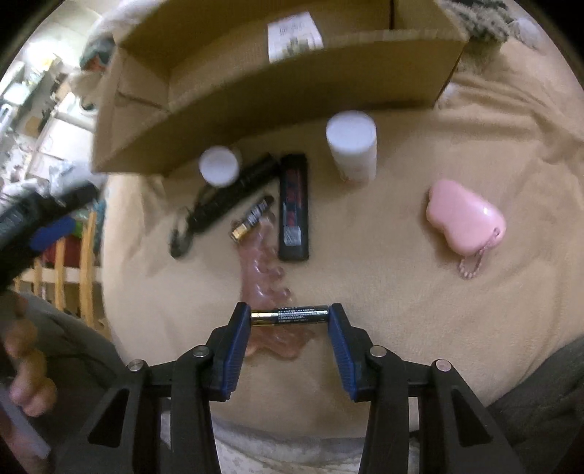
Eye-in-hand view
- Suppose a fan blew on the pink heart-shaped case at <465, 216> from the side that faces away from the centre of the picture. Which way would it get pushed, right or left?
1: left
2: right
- 1
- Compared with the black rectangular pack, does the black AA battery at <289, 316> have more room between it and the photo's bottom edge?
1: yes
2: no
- 2
